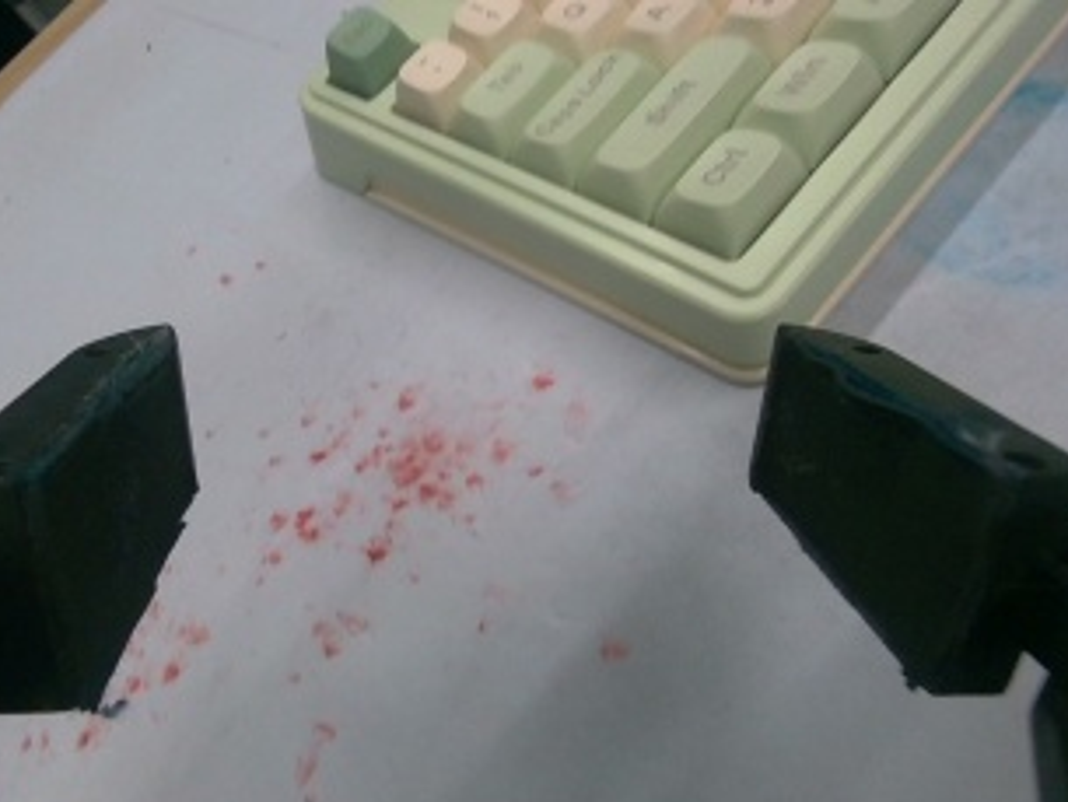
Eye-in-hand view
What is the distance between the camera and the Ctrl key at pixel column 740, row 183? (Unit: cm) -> It's 13.1 cm away.
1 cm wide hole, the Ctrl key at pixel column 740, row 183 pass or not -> No.
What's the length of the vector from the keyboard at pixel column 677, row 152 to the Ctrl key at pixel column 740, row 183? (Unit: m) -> That's roughly 0.016 m.
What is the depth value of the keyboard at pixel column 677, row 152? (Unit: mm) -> The keyboard at pixel column 677, row 152 sits about 142 mm away.
